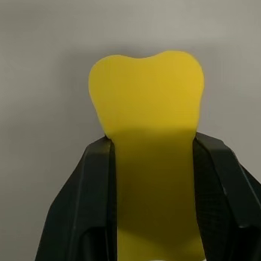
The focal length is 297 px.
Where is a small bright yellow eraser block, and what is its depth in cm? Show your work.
Position in the image: (148, 156)
Edges: (145, 58), (153, 259)
Size in the image = √((153 − 145)² + (259 − 58)²) = 201 px
True size ≈ 6.1 cm
Distance from the camera = focal length × true size ÷ size in the image = 297 × 6.1 ÷ 201 = 9.0 cm
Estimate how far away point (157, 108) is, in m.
0.090
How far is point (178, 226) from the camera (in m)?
0.087
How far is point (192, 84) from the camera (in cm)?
9.5
